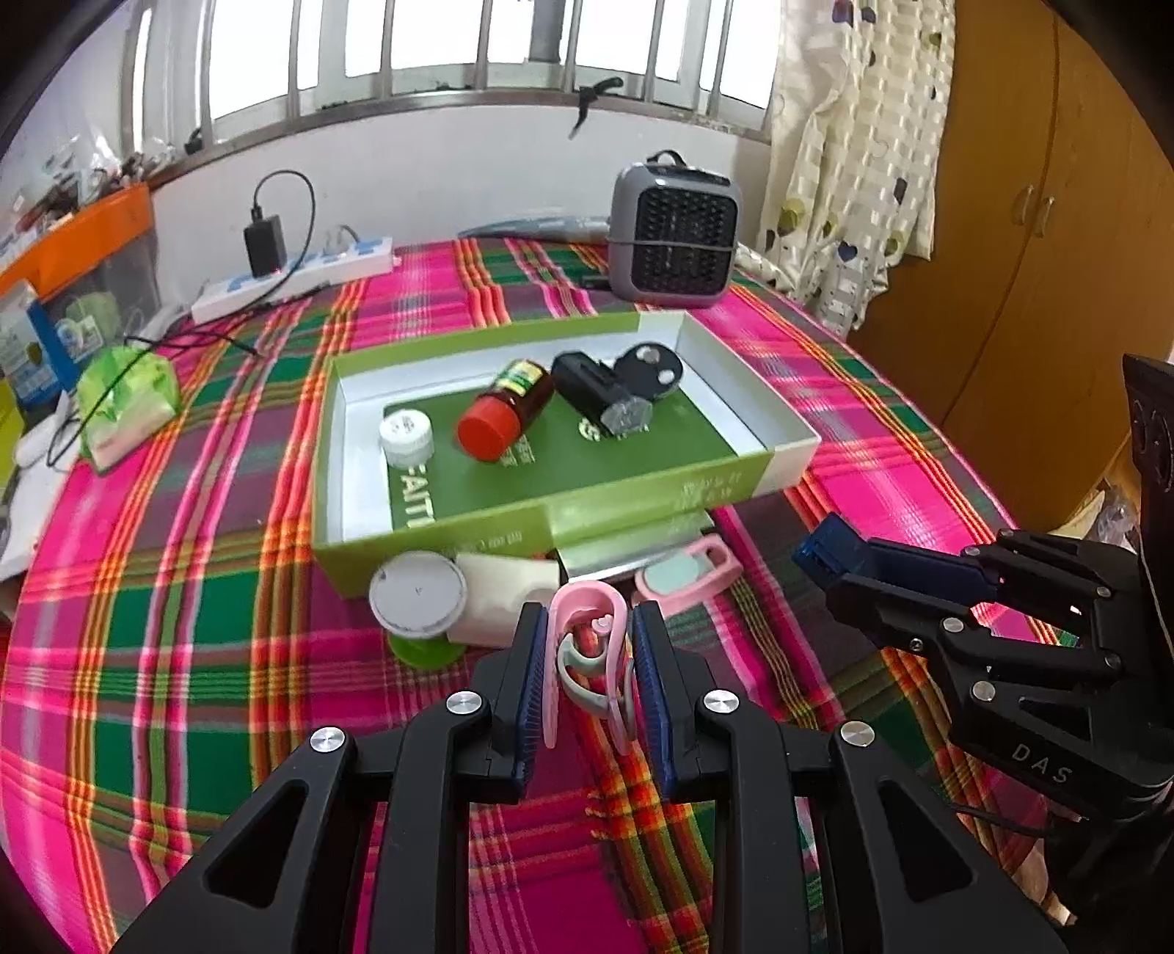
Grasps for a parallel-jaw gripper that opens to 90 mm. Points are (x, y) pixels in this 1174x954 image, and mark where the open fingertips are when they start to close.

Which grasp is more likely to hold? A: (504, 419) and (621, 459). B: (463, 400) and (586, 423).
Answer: B

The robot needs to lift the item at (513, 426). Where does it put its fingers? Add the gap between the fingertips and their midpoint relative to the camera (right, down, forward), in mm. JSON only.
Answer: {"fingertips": [[442, 434], [577, 418]], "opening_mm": 74, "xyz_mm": [-40, -40, 238]}

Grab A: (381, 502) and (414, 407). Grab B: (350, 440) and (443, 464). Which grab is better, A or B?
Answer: A

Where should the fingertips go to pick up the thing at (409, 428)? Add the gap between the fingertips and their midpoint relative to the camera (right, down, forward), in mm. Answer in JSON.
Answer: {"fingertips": [[371, 456], [448, 443]], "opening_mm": 42, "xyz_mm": [-93, -26, 224]}

